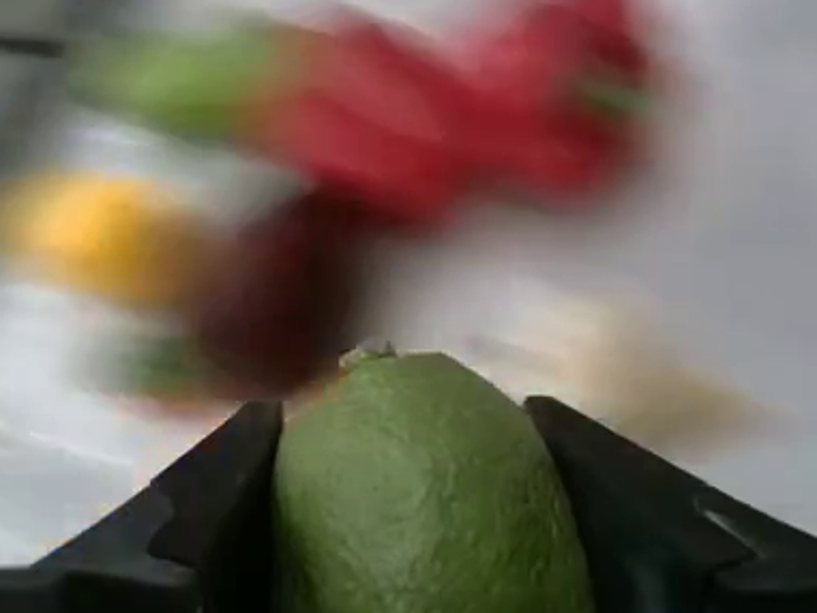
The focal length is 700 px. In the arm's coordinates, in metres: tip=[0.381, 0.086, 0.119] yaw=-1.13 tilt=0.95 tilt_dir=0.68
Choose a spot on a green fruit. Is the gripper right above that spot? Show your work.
Green fruit: at (434, 521)
Going straight down, the gripper lands at: (409, 435)
Offset right in the image ~ 0.009 m
Offset up in the image ~ -0.021 m
Image right, in the arm's axes = (cos(yaw), sin(yaw)) = (cos(-1.13), sin(-1.13)) = (0.427, -0.904)
Image up, in the arm's axes = (-sin(yaw), cos(yaw)) = (0.904, 0.427)
Move = offset right * image right + offset up * image up = 0.009 * (0.427, -0.904) + (-0.021) * (0.904, 0.427) = (-0.015, -0.017) m
New position = tip + move = (0.381, 0.086) + (-0.015, -0.017) = (0.366, 0.069) m
Distance to move = sqrt((-0.015)**2 + (-0.017)**2) = 0.023 m
Lined up (within 0.02 m)? 0.023 >= 0.02, so no
